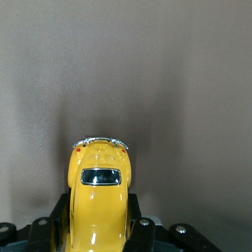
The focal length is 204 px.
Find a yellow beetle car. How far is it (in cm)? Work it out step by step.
Pixel: (99, 179)
Edges: (71, 194), (127, 195)
Span in pixels = sqrt((127 - 71)**2 + (195 - 194)**2) = 56 px
Physical span ~ 3.7 cm
Depth = focal length * physical span / span in pixels = 204 * 3.7 / 56 = 13.5 cm
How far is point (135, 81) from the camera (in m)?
0.153
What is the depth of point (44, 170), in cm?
14.9
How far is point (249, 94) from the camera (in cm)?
16.6
